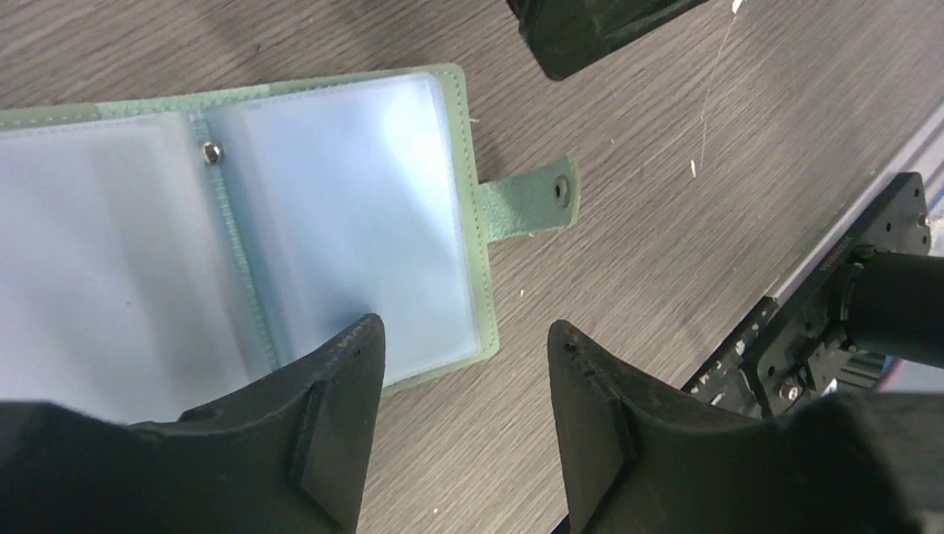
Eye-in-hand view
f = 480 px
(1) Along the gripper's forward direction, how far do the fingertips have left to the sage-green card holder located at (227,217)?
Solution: 1.4 cm
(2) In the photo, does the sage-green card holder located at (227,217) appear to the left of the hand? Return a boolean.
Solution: true
